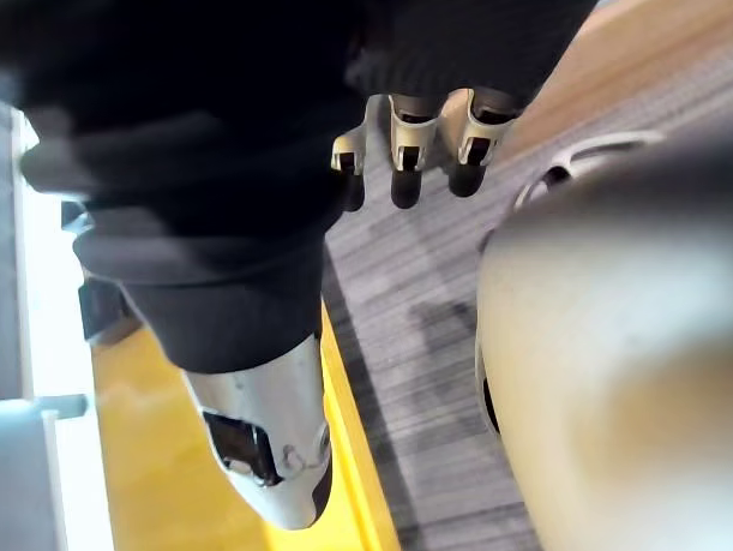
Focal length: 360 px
What is the Euclidean distance between point column 438, row 366 and point column 404, row 534? [cm] No need to be exact. Reply in plain English.
=> Going straight from point column 438, row 366 to point column 404, row 534 covers 27cm.
What is the distance between point column 642, row 10 and point column 700, row 271, measured point to point? [cm] No need to be exact. Reply in plain English.
=> The estimated distance from point column 700, row 271 to point column 642, row 10 is 51cm.
Which one is deeper in the image, point column 404, row 534 or point column 642, row 10? Reply in plain English.
=> Comparing how far point column 642, row 10 and point column 404, row 534 are from the camera, the farther is point column 404, row 534.
Which one is less deep in the scene, point column 438, row 366 or point column 539, row 391? Reply in plain English.
=> Depth-wise, of point column 438, row 366 and point column 539, row 391, the nearer is point column 539, row 391.
Identify the one closer to the camera: point column 320, row 539 or point column 588, row 427. Reply in plain English.
=> Out of point column 320, row 539 and point column 588, row 427, closest to the camera is point column 588, row 427.
